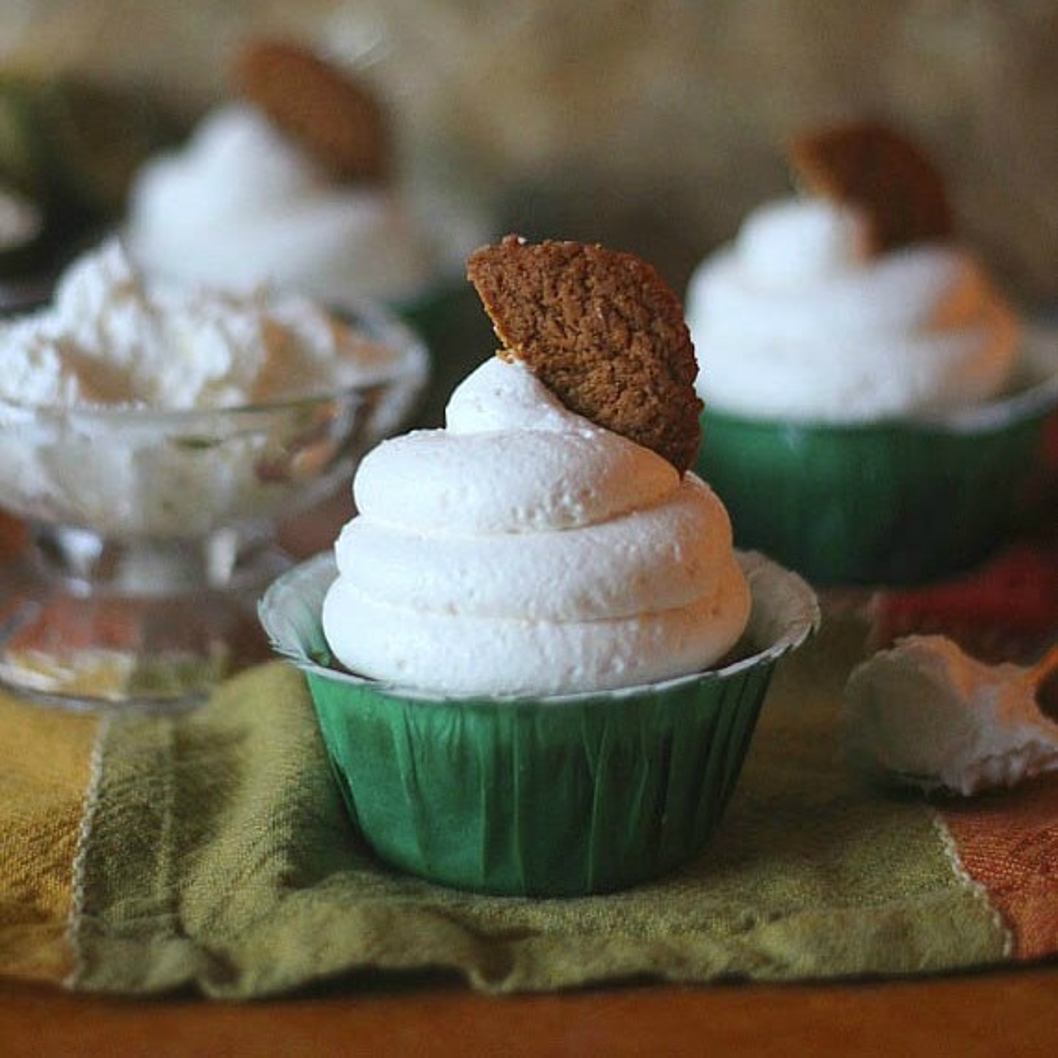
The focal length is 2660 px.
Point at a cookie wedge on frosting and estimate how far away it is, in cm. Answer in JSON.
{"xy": [596, 336], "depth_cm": 36.7}
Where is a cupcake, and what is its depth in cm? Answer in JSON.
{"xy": [546, 600], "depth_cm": 34.6}
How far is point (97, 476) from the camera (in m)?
0.433
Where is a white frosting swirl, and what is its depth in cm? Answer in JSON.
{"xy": [531, 555], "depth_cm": 34.8}
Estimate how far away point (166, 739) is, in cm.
41.0
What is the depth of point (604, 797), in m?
0.354
